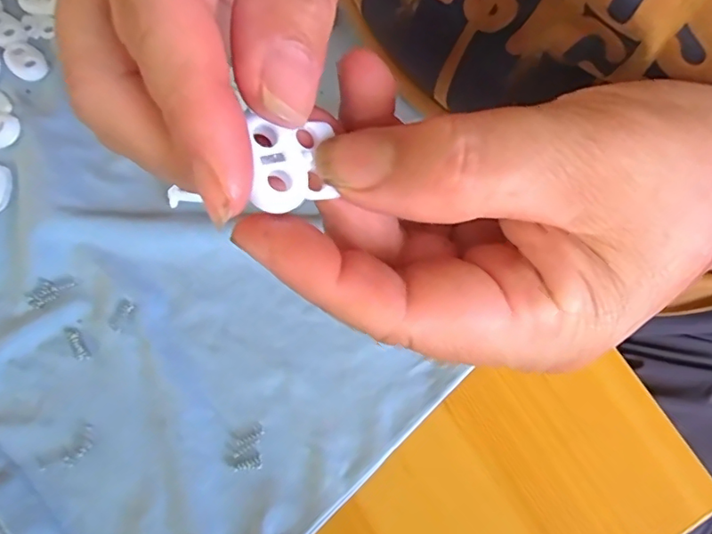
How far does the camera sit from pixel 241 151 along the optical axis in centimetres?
10.8

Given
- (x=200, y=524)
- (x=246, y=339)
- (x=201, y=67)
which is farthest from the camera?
(x=246, y=339)

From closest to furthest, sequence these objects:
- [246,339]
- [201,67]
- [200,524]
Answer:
[201,67]
[200,524]
[246,339]

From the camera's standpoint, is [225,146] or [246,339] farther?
[246,339]

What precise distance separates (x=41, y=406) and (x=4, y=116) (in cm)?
12.7

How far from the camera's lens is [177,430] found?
0.693 feet

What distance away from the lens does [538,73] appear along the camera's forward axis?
192 mm

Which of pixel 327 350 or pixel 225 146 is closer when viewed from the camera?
pixel 225 146

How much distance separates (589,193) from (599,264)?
0.050ft

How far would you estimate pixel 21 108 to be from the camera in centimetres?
24.3

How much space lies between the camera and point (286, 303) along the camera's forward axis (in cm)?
22.7

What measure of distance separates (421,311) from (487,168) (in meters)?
0.033

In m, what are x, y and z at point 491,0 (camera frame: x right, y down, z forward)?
(0.048, -0.093, 0.195)

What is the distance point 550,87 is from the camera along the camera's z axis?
19.1cm

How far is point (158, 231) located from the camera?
0.752 ft

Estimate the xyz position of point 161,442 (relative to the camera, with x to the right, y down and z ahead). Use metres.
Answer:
(-0.074, 0.067, 0.210)

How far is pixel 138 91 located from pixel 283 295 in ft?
0.405

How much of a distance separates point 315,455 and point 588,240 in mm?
135

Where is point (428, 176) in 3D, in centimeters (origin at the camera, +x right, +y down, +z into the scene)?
(1.5, -1.9, 11.7)

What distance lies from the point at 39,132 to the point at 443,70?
174 millimetres

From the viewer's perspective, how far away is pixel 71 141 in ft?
0.792

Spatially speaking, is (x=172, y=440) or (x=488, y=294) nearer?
(x=488, y=294)

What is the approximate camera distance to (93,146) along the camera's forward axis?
244 millimetres
